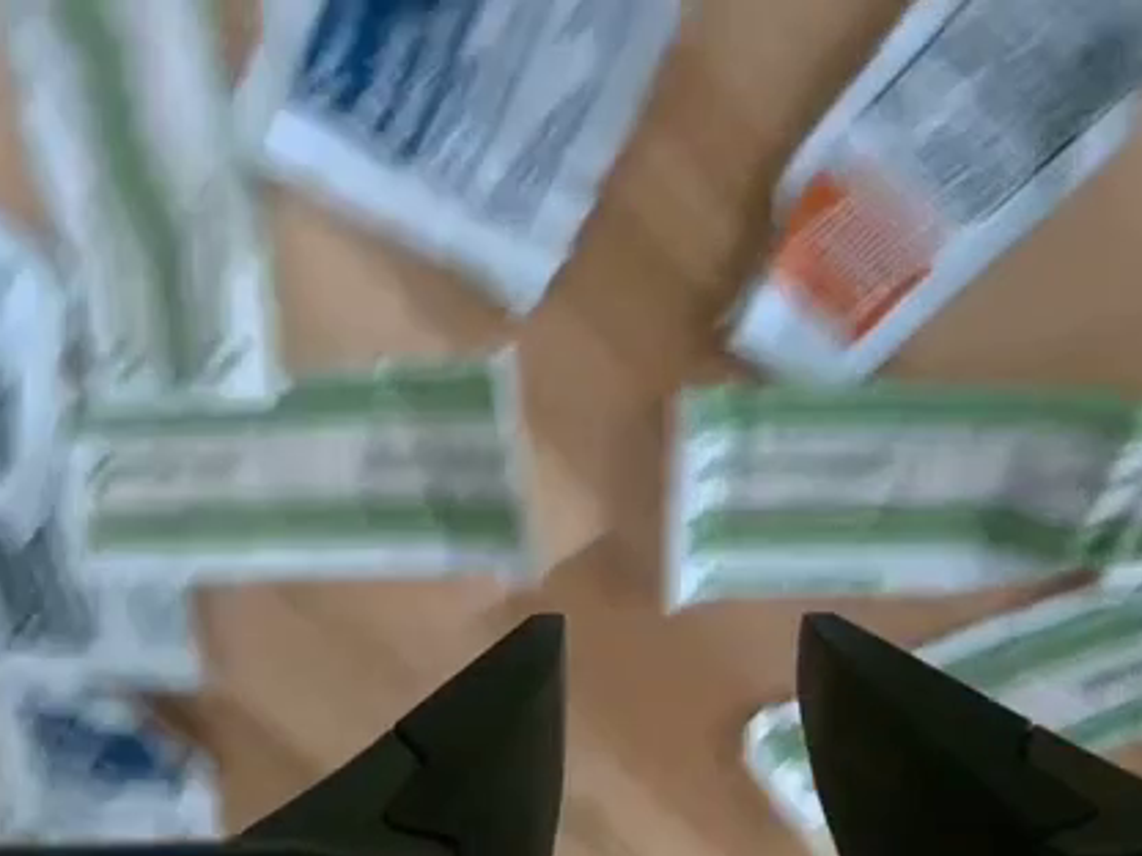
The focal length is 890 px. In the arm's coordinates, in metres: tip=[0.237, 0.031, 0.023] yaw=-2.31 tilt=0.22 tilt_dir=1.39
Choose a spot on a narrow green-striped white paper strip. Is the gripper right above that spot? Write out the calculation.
Narrow green-striped white paper strip: pixel (119, 72)
Where the gripper would land: (720, 509)
Gap right in the image ≈ -0.086 m
Gap up in the image ≈ 0.063 m
Image right, in the arm's axes = (cos(yaw), sin(yaw)) = (cos(-2.31), sin(-2.31)) = (-0.674, -0.739)
Image up, in the arm's axes = (-sin(yaw), cos(yaw)) = (0.739, -0.674)
Move = gap right × image right + gap up × image up = -0.086 × (-0.674, -0.739) + 0.063 × (0.739, -0.674) = (0.105, 0.021) m
New position = tip + move = (0.237, 0.031) + (0.105, 0.021) = (0.342, 0.052) m
Length of the move = √(0.105² + 0.021²) = 0.107 m
Lined up (within 0.02 m)? 0.107 ≥ 0.02, so no
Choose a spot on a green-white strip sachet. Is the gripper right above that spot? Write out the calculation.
Green-white strip sachet: pixel (888, 489)
Where the gripper would land: (720, 509)
Gap right in the image ≈ 0.025 m
Gap up in the image ≈ 0.005 m
Image right, in the arm's axes = (cos(yaw), sin(yaw)) = (cos(-2.31), sin(-2.31)) = (-0.674, -0.739)
Image up, in the arm's axes = (-sin(yaw), cos(yaw)) = (0.739, -0.674)
Move = gap right × image right + gap up × image up = 0.025 × (-0.674, -0.739) + 0.005 × (0.739, -0.674) = (-0.013, -0.022) m
New position = tip + move = (0.237, 0.031) + (-0.013, -0.022) = (0.224, 0.009) m
Length of the move = √((-0.013)² + (-0.022)²) = 0.026 m
Lined up (within 0.02 m)? 0.026 ≥ 0.02, so no
